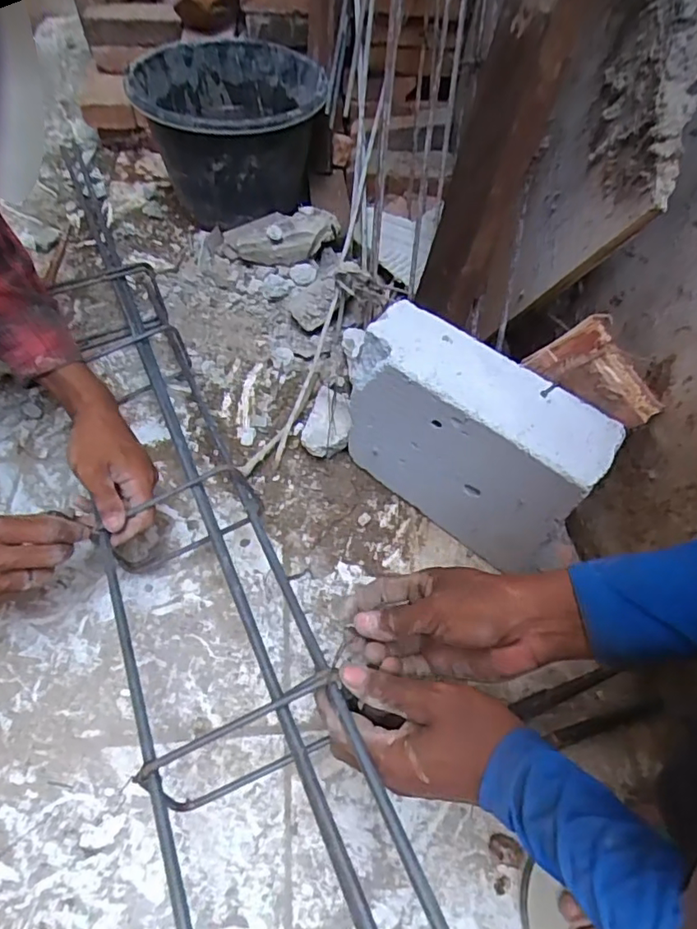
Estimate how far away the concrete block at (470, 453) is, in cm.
55.9
